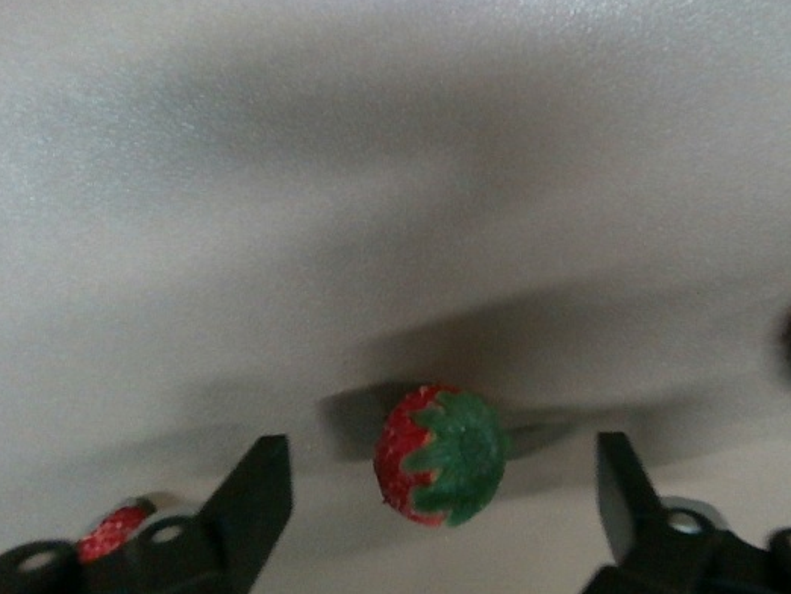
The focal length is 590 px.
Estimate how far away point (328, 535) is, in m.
0.170
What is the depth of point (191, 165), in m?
0.136
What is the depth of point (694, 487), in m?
0.159
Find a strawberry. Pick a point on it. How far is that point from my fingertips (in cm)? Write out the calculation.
Where the fingertips would meet: pixel (444, 449), depth ≈ 16.4 cm
Strawberry: pixel (440, 453), depth ≈ 13.4 cm
Forward = object depth - fingertip depth = 13.4 - 16.4 = -3.0 cm
Right of the fingertips ≈ 0.1 cm
Down from the fingertips ≈ -1.0 cm
Total distance = sqrt(forward^2 + right^2 + down^2) = sqrt((-3.0)^2 + 0.1^2 + (-1.0)^2) = 3.2 cm
